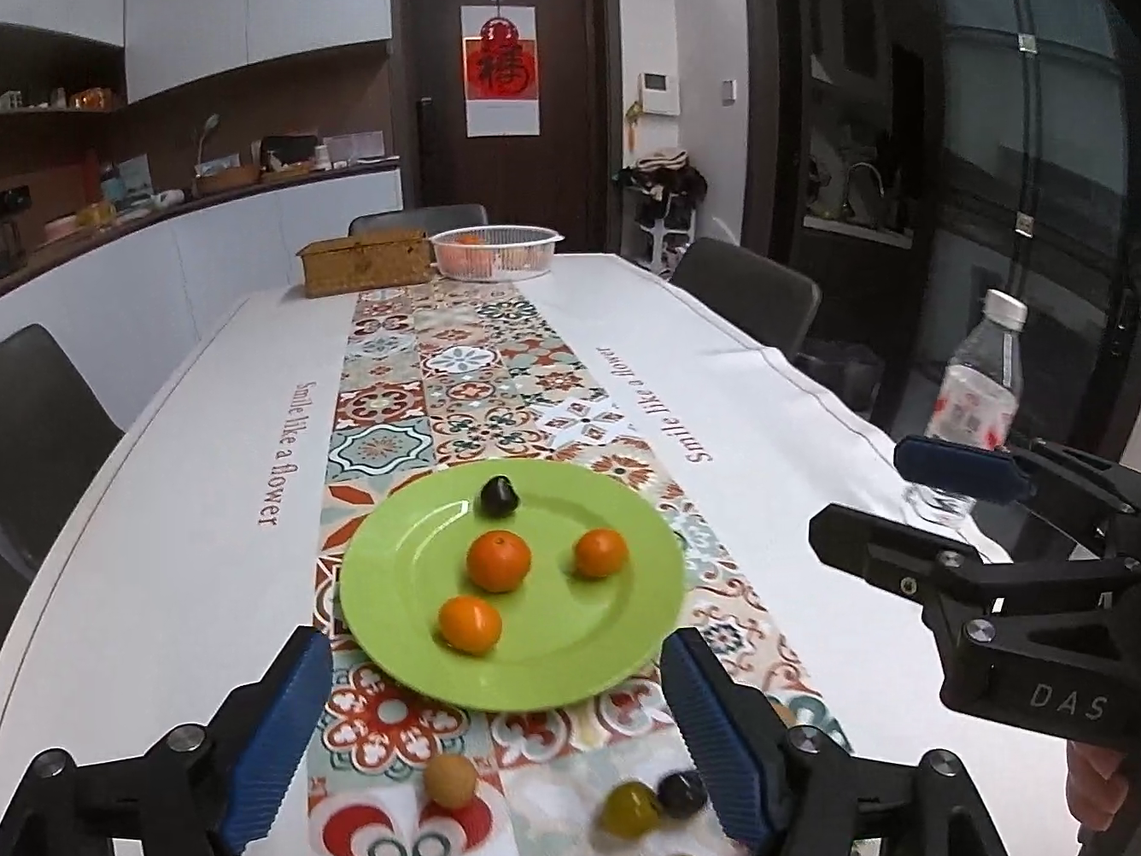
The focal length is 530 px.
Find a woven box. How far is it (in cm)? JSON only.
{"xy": [366, 260], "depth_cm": 92.0}
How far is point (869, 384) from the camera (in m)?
1.88
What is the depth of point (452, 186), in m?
2.06
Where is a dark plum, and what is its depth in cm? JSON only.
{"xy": [500, 497], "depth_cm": 37.4}
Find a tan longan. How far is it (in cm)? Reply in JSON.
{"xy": [452, 781], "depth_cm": 21.3}
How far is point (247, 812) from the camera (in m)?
0.07
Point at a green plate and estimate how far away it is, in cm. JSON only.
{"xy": [588, 668], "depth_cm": 26.7}
